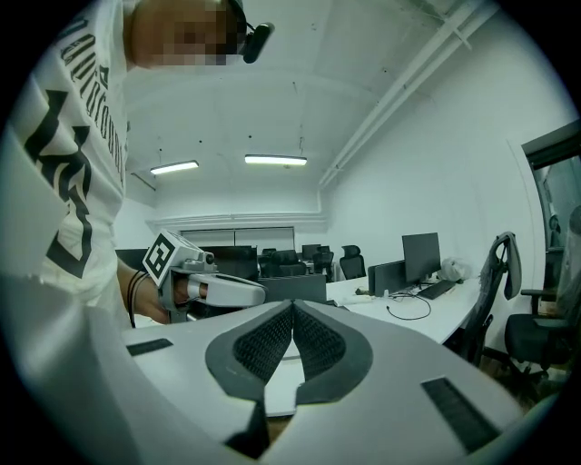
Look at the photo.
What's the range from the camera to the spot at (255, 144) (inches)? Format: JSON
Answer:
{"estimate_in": 105.2}
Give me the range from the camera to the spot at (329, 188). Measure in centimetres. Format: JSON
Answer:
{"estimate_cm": 388.5}
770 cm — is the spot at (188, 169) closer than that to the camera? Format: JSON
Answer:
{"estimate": true}
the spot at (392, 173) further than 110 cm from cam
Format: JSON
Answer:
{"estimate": true}
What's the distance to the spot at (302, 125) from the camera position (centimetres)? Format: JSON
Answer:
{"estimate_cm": 223.7}
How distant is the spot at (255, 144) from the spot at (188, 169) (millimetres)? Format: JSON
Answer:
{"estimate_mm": 2139}
